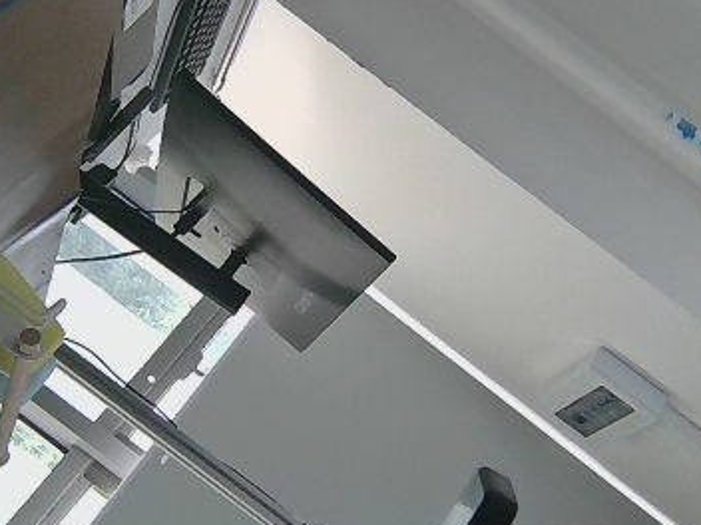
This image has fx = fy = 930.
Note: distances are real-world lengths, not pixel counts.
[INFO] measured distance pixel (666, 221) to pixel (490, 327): 0.60 m.
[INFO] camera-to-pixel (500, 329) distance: 2.81 m.
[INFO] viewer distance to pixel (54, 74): 0.81 m.
